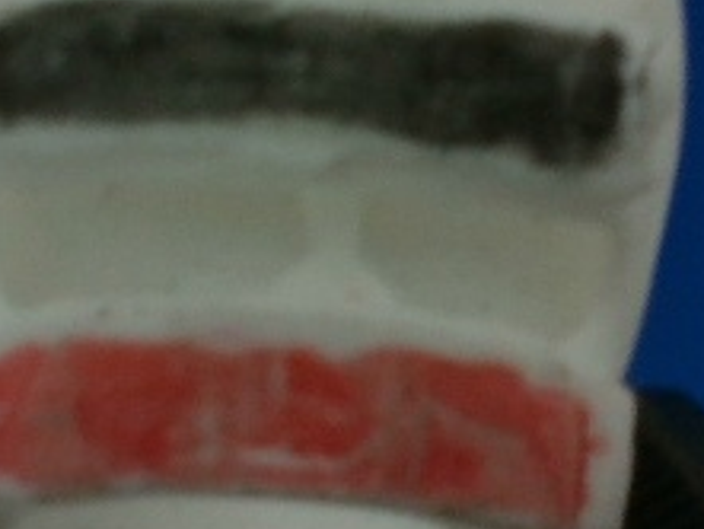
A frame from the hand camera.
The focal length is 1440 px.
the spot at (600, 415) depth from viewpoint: 10.6 cm
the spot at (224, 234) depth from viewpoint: 9.4 cm
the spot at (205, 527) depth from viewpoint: 9.3 cm
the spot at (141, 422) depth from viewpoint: 8.9 cm
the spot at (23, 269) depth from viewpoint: 9.6 cm
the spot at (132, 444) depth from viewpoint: 8.9 cm
